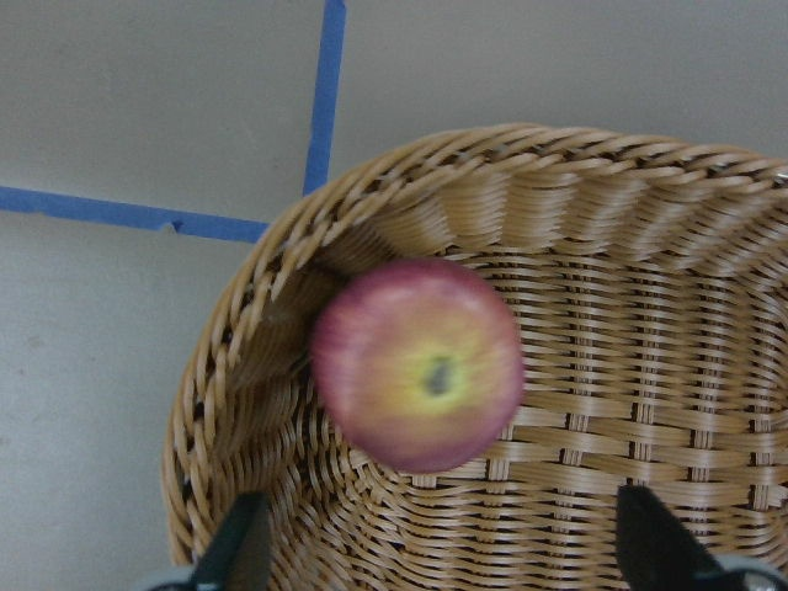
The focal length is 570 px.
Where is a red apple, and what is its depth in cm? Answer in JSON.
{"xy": [414, 347], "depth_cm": 19.0}
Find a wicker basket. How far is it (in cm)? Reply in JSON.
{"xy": [633, 251], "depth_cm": 24.4}
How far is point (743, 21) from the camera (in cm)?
27.3
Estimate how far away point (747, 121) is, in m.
0.276
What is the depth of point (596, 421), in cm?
25.1
